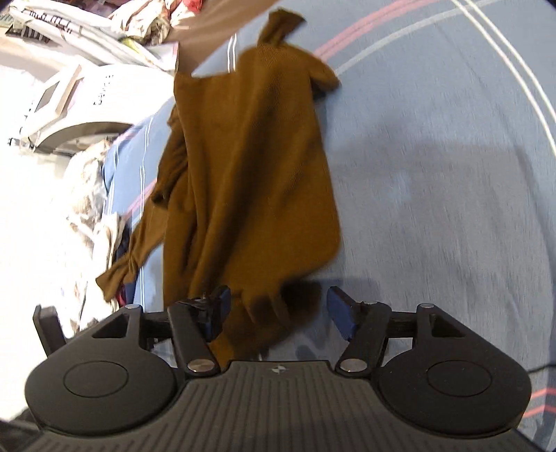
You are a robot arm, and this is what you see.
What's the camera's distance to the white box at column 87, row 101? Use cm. Roughly 62.5 centimetres from the viewpoint.
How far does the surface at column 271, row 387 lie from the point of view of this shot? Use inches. Somewhere near 1.9 inches.
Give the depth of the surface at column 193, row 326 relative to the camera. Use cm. About 7.4 centimetres from the camera.
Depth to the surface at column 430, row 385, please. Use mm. About 44 millimetres.
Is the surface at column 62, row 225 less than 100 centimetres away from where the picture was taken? Yes
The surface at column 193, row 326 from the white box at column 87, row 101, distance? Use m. About 0.986 metres apart.
